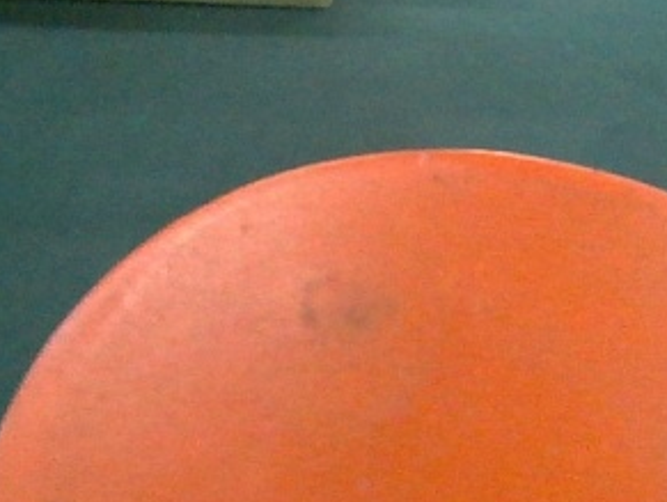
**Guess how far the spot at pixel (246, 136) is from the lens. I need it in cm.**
roughly 78.2 cm

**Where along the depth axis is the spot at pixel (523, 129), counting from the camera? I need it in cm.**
roughly 82.1 cm

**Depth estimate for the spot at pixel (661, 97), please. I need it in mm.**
roughly 907 mm

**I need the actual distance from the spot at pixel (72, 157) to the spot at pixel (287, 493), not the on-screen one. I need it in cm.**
roughly 70.6 cm

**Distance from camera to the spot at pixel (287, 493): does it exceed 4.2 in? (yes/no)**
no

